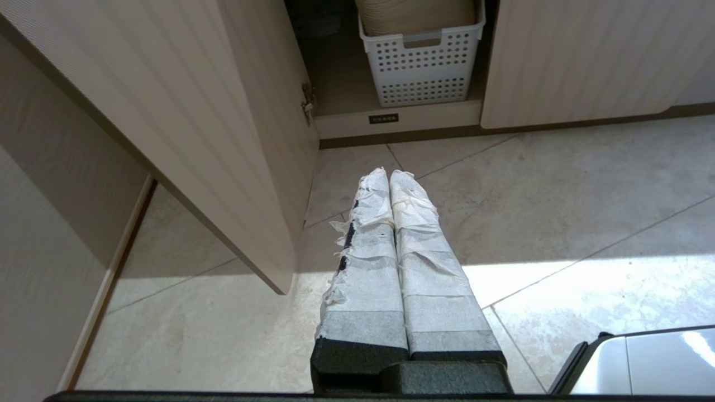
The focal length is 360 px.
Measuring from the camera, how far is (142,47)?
0.38 meters

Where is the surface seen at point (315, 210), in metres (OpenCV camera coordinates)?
(-0.101, 0.016, 0.892)

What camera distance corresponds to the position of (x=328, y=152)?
987 millimetres

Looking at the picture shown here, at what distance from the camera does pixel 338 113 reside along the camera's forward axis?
36.94 inches

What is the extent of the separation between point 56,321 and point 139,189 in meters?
0.37

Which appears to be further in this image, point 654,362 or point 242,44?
point 242,44

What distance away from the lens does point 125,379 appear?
0.73 m

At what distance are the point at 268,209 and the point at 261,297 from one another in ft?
0.81

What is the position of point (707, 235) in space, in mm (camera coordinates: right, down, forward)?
(690, 62, 701)

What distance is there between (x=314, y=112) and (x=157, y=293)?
22.55 inches

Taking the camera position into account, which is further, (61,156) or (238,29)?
(61,156)

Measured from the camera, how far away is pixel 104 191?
0.86 metres

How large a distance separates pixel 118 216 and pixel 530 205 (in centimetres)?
98.4

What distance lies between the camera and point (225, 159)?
514 mm

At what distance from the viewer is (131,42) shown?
0.36 meters

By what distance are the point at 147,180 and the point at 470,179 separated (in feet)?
2.83

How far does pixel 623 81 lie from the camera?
29.25 inches

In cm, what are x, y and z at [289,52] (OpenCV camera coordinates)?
(-13.9, -31.5, 74.8)

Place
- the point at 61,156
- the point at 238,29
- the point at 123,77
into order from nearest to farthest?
the point at 123,77
the point at 238,29
the point at 61,156

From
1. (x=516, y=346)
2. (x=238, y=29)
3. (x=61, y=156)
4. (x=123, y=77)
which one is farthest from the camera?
(x=61, y=156)

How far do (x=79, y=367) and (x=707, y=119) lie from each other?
4.971ft

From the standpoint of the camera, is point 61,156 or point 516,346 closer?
point 516,346

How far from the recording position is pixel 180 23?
426 millimetres
